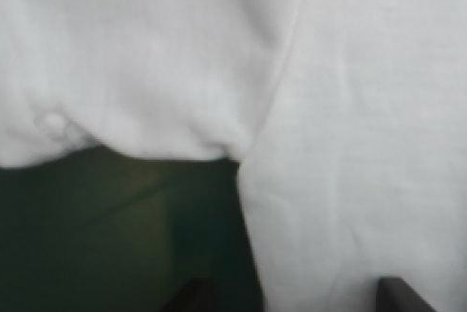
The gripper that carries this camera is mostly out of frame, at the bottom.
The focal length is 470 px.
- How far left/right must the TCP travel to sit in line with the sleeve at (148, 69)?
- Left by 37mm.
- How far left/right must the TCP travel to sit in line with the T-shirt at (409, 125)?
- Right by 25mm.
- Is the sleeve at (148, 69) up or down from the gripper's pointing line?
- Up.
